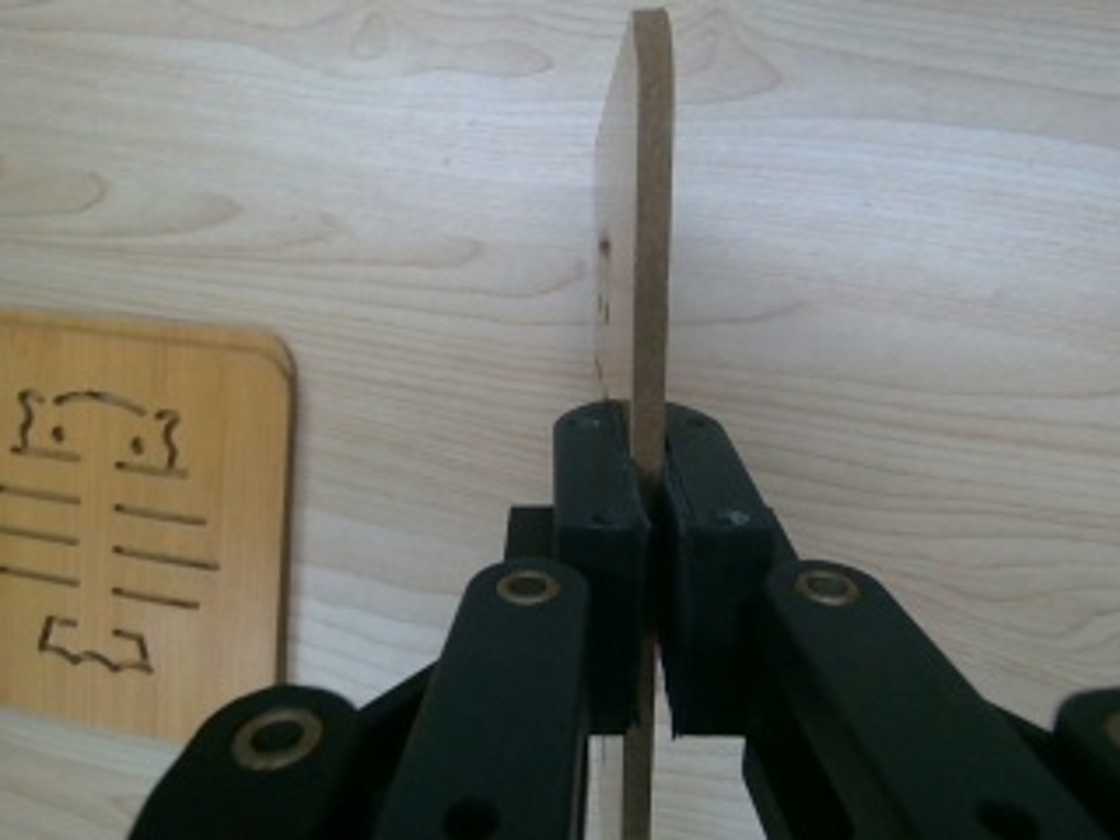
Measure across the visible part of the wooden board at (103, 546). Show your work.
Real size ~ 14.5 cm
Endpoints: (98, 724), (111, 318)
Size in the image = sqrt((111 - 98)**2 + (724 - 318)**2) = 406 px
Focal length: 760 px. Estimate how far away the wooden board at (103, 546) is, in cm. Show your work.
Depth = focal length * real size / size in the image = 760 * 14.5 / 406 = 27.1 cm
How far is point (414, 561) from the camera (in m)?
0.251
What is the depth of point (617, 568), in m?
0.078
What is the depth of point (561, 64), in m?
0.227
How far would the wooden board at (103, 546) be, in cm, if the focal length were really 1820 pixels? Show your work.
Depth = focal length * real size / size in the image = 1820 * 14.5 / 406 = 65.0 cm
